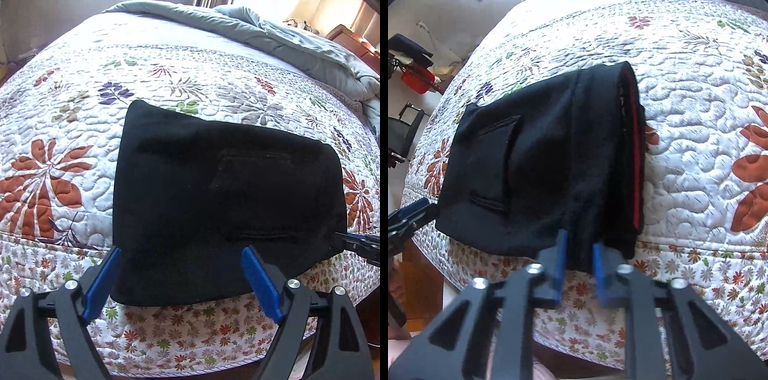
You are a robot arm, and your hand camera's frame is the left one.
Tell me the distance between the surface at (224, 97) and the white floral quilt at pixel (65, 131).
A. 28 centimetres B. 18 centimetres
A.
What's the z-distance of the white floral quilt at pixel (65, 131) from the camera?
A. 12 centimetres B. 21 centimetres
B.
Can you tell how far the surface at (291, 204) is from the camera?
A. 17 centimetres B. 64 centimetres C. 41 centimetres D. 27 centimetres
A.
